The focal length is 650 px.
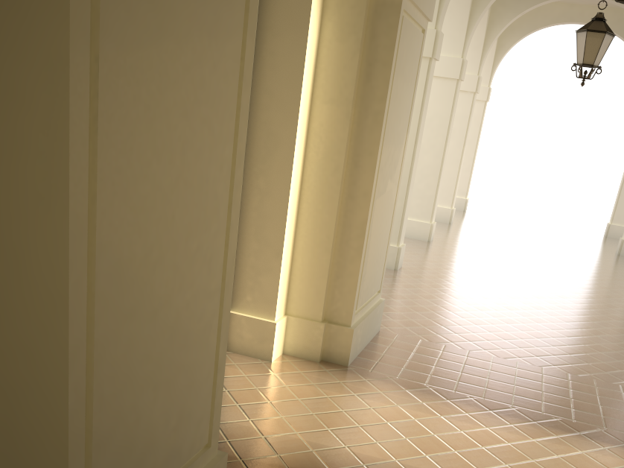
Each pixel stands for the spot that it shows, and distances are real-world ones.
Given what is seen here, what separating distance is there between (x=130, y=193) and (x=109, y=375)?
2.44ft

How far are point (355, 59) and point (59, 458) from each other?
4800 mm

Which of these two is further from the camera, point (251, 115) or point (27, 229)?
point (251, 115)

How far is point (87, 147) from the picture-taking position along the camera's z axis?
2357mm

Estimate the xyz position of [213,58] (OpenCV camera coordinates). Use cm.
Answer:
(-44, -77, 311)

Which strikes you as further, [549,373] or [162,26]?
[549,373]

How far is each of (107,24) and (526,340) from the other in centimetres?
754

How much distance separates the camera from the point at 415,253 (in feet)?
45.4

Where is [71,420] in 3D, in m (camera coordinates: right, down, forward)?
(-0.93, 0.71, 2.46)

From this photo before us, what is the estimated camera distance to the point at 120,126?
8.27ft

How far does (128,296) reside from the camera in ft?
8.92

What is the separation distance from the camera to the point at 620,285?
1348 cm

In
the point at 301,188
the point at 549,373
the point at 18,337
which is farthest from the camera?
the point at 549,373

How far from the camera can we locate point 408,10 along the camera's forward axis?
6.57 metres

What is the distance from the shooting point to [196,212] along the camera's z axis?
318 centimetres

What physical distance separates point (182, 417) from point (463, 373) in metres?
4.43

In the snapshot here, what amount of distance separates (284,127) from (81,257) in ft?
13.6

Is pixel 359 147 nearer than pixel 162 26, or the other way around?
pixel 162 26

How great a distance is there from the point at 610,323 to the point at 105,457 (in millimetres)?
9402

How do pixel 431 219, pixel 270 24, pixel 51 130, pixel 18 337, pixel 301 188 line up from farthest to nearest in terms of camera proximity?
pixel 431 219, pixel 301 188, pixel 270 24, pixel 18 337, pixel 51 130

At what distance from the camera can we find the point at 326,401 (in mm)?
5876

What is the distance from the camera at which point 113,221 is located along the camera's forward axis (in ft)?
8.38

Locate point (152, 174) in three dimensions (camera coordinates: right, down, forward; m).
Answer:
(-0.65, -0.23, 2.77)
